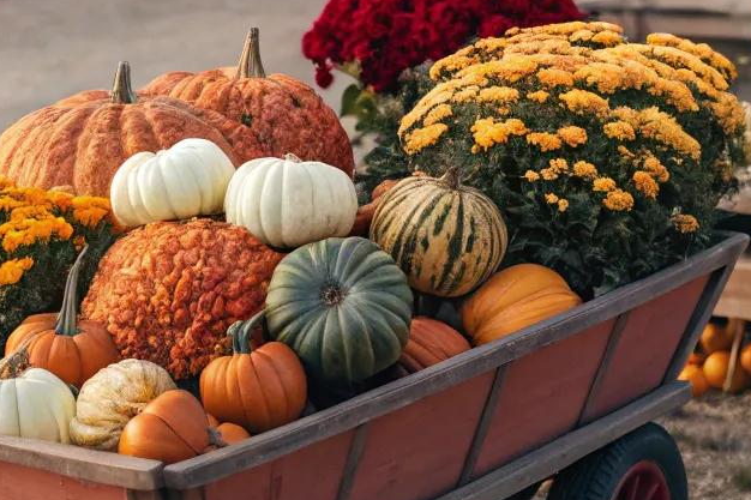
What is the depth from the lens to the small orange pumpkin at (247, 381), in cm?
305.3
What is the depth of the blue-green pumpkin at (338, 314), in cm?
316.0
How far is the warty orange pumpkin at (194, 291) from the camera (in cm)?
324.2
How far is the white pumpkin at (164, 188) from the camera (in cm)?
355.1
